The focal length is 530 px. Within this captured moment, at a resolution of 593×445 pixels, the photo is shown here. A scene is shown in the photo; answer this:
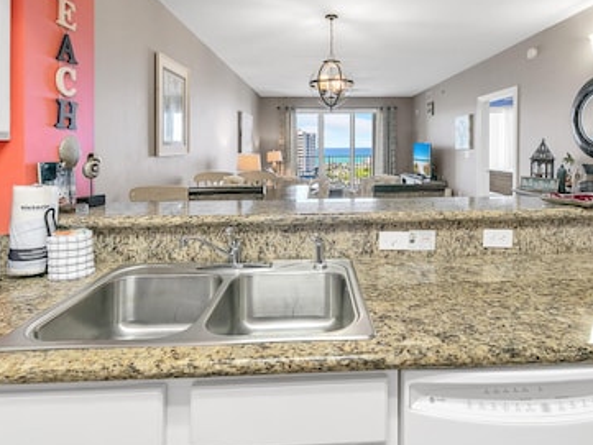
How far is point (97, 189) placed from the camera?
10.1 feet

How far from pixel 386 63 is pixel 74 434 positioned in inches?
252

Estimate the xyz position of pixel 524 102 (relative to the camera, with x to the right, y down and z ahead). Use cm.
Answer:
(235, -123, 529)

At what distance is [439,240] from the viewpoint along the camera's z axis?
70.1 inches

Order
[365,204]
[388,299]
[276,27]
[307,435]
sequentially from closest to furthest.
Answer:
[307,435]
[388,299]
[365,204]
[276,27]

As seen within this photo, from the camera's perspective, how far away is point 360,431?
99 centimetres

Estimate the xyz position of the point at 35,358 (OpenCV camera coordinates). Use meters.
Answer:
(-0.47, 0.24, 0.99)

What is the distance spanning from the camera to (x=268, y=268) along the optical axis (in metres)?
1.62

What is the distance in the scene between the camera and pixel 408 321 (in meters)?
1.14

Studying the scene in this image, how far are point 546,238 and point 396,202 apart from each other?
59 cm

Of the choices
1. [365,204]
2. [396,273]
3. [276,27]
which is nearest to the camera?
[396,273]

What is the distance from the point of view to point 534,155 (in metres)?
4.81

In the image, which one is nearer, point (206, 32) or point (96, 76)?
point (96, 76)

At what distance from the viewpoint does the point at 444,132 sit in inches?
323

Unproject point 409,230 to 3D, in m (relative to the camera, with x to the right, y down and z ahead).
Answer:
(0.39, 0.03, 1.77)

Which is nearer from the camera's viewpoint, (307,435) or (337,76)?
(307,435)

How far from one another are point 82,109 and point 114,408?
1516mm

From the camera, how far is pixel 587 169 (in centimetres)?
381

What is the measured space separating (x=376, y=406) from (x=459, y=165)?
23.3ft

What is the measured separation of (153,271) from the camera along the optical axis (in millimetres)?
1654

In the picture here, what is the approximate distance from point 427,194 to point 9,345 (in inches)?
98.6

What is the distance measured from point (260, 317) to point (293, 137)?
902cm
